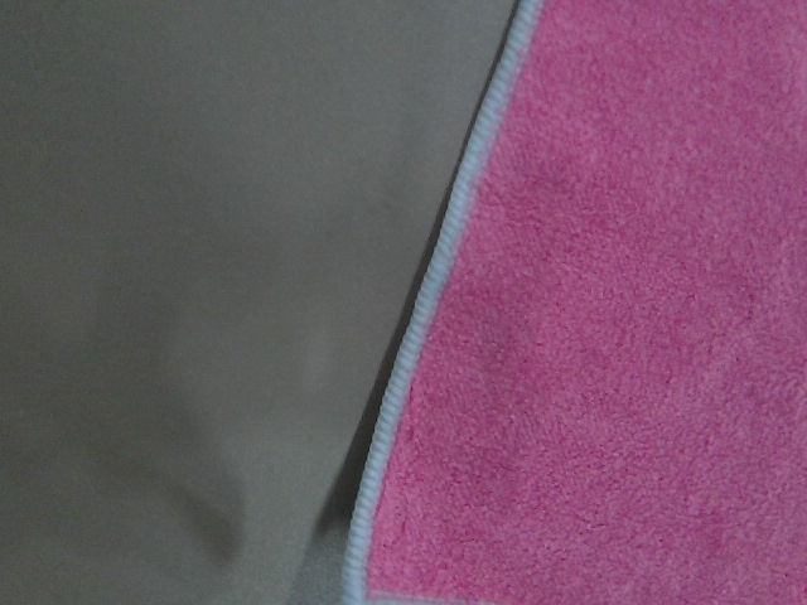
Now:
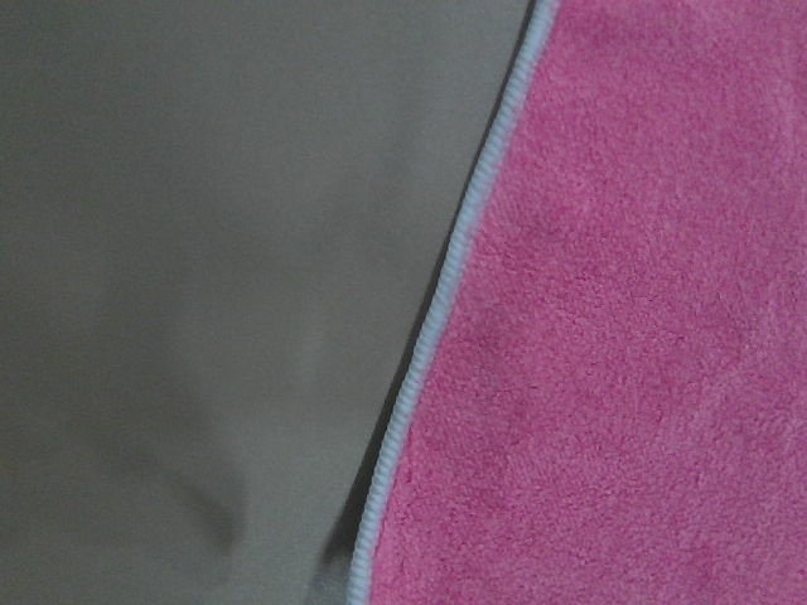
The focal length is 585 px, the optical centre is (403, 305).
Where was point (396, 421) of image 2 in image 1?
[397, 376]
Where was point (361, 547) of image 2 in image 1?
[361, 506]
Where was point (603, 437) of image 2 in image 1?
[610, 398]
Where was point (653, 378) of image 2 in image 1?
[662, 337]
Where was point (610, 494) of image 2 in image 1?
[618, 457]
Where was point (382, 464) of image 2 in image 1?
[383, 420]
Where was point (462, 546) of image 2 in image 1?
[465, 507]
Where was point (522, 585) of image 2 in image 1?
[527, 549]
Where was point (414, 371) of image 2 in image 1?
[415, 324]
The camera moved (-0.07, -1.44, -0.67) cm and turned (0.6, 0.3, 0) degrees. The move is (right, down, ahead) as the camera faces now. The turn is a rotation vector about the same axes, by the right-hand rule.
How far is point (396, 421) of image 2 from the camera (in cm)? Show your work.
Match in image 1: (397, 376)
Lens distortion: small
Without the rotation = (397, 376) rotated by (-0.6, -0.3, 0) degrees = (394, 382)
Parallax in y = 382 - 421 = -39 px
Pixels from centre = 382 - 305 = 77 px
Depth = (focal length * move down - pixels from centre * move ahead) / parallax = (585 * (-1.44) - 77 * (-0.67)) / (-39) = (-842.4 - (-51.59)) / (-39) = -790.81 / (-39) = 20.3 cm
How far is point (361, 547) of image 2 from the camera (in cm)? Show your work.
Match in image 1: (361, 506)
Lens distortion: small
Without the rotation = (361, 506) rotated by (-0.6, -0.3, 0) degrees = (358, 513)
Parallax in y = 513 - 547 = -34 px
Pixels from centre = 513 - 305 = 208 px
Depth = (focal length * move down - pixels from centre * move ahead) / parallax = (585 * (-1.44) - 208 * (-0.67)) / (-34) = (-842.4 - (-139.36)) / (-34) = -703.04 / (-34) = 20.7 cm
